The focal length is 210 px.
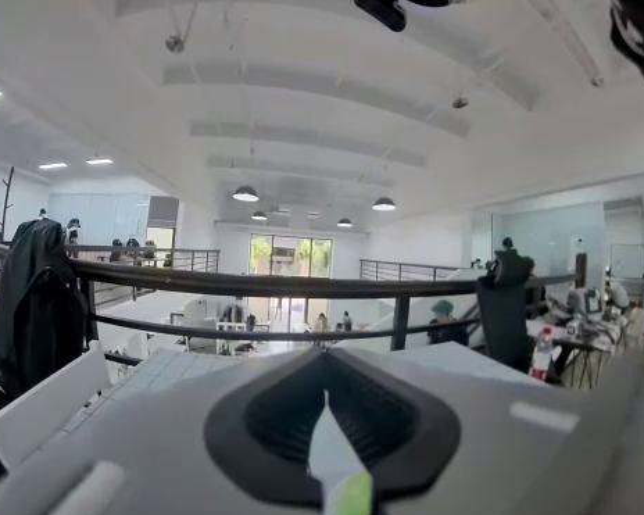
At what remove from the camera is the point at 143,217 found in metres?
4.004

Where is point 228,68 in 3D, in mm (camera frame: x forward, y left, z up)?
(2185, 1336, 2673)

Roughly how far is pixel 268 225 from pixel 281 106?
349.9cm

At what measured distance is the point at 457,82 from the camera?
2.115 metres

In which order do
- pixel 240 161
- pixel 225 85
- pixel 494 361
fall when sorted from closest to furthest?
pixel 494 361 < pixel 225 85 < pixel 240 161

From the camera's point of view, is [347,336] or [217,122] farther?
[217,122]

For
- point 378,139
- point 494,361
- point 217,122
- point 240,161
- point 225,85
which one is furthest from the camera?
point 240,161

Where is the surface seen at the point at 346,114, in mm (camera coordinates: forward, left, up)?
(3215, -433, 2508)

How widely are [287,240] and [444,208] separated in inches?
166.75

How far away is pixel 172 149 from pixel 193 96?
109.7 cm

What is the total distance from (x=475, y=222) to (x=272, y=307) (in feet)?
19.764

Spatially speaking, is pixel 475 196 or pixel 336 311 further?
pixel 336 311

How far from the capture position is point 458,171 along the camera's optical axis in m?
3.713

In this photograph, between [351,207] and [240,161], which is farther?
[351,207]

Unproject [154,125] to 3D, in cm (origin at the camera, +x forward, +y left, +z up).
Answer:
(250.8, 274.1, 212.5)

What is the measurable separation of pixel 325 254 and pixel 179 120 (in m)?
5.039

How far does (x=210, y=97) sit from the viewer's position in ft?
8.803

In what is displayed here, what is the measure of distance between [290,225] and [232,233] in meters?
1.752

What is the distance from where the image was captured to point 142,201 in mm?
4001

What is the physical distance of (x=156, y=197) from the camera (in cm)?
422.0

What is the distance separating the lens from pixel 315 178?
5.200 meters

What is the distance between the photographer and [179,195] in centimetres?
382.2

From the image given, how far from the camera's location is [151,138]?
252.7cm
